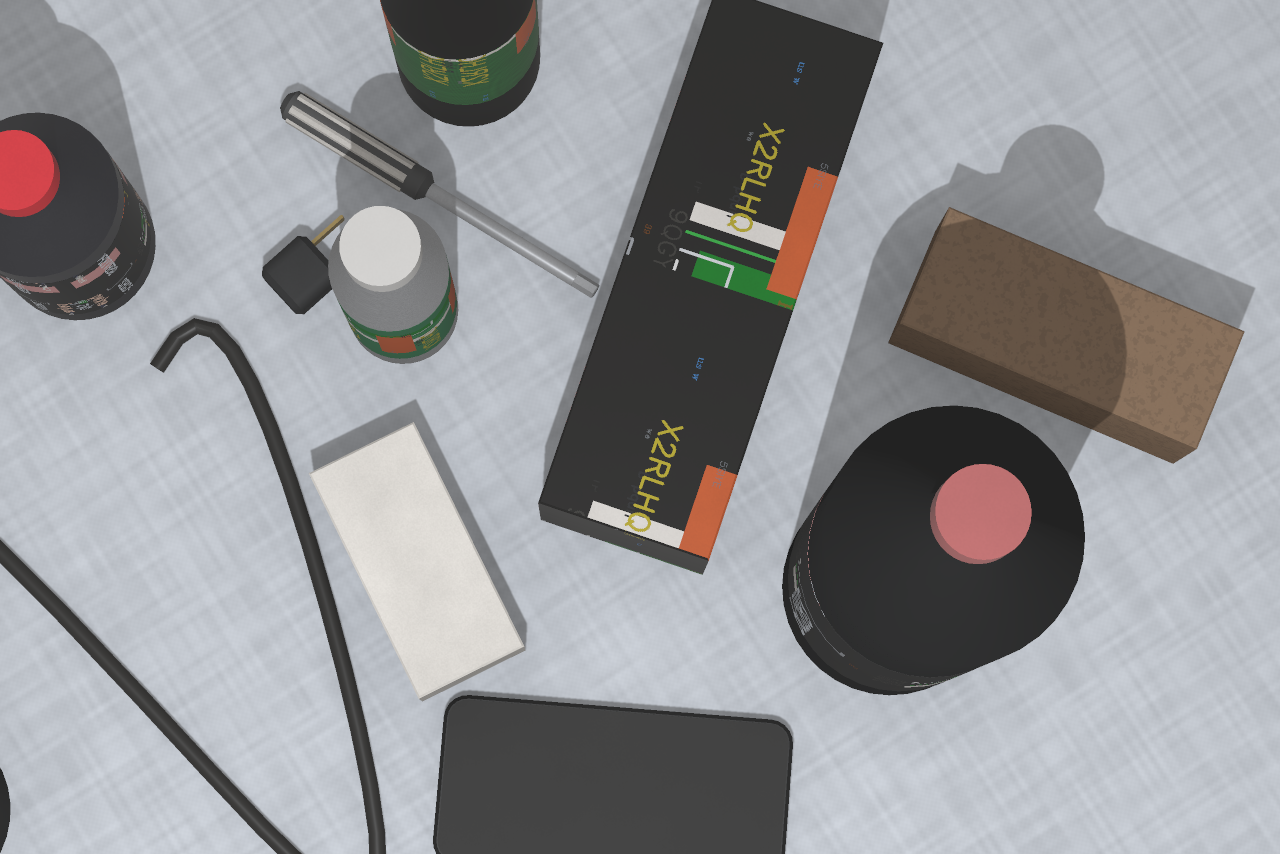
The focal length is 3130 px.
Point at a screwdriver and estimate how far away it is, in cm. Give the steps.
Position in the image: (410, 178)
Endpoints: (283, 100), (595, 291)
Apparent size = √((595 - 283)² + (291 - 100)²) = 366 px
True size ≈ 15.1 cm
Depth = focal length · true size / apparent size = 3130 · 15.1 / 366 = 129.1 cm
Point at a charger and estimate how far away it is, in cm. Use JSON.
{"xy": [301, 271], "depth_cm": 127.7}
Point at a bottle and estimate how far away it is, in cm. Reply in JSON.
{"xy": [69, 220], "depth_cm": 117.6}
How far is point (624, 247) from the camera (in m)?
1.299
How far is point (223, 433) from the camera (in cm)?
128.6
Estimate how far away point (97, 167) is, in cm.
118.7
